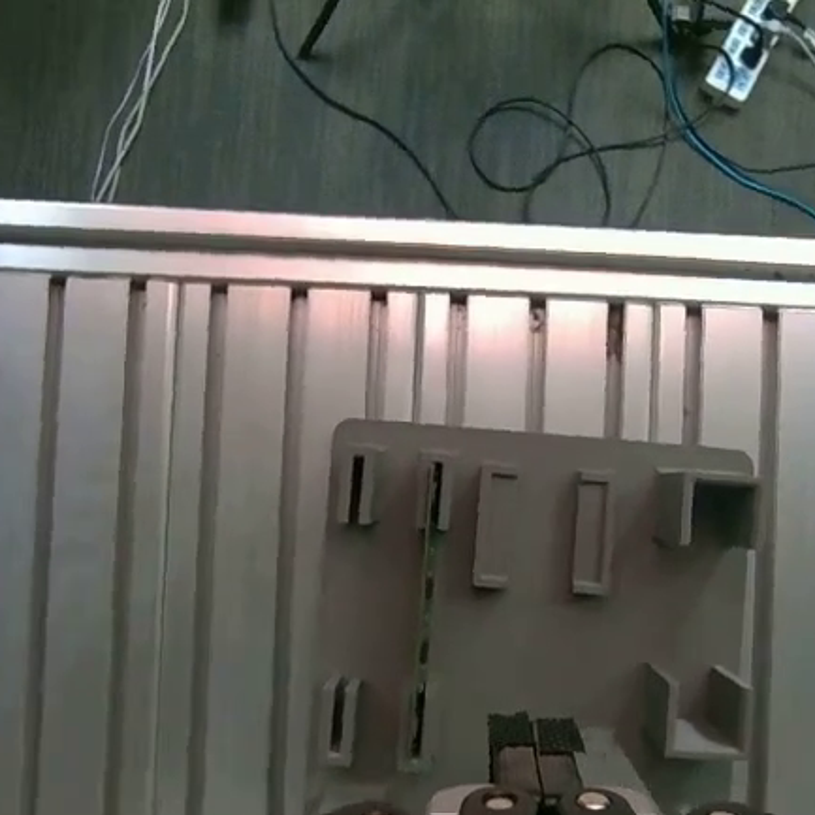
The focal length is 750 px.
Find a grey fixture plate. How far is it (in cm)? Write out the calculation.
Location: (588, 559)
Edges: (320, 613), (739, 638)
Apparent span = sqrt((739 - 320)**2 + (638 - 613)**2) = 420 px
Physical span ~ 20.5 cm
Depth = focal length * physical span / apparent span = 750 * 20.5 / 420 = 36.6 cm
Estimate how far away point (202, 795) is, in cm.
36.4
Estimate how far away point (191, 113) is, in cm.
120.9
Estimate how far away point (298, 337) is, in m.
0.374
